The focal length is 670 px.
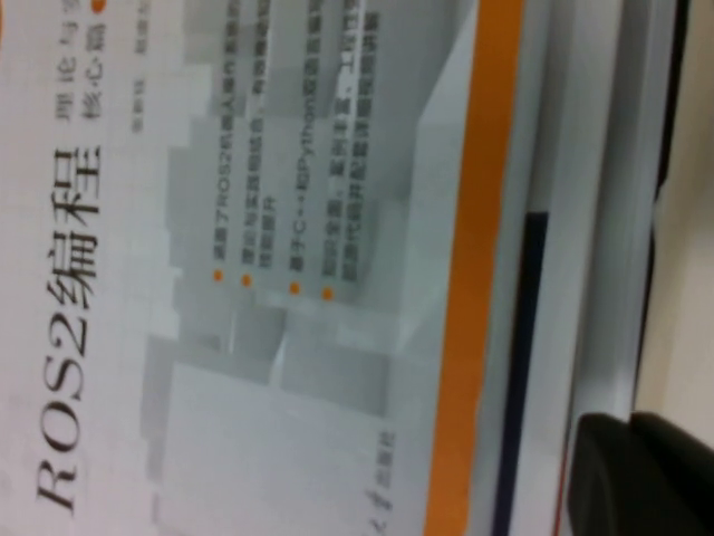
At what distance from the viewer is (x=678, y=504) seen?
0.282 ft

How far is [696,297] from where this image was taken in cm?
18.2

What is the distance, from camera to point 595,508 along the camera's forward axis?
0.343 feet

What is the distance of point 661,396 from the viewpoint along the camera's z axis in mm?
186

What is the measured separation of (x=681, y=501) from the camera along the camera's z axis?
8.7 centimetres

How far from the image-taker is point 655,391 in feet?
0.61
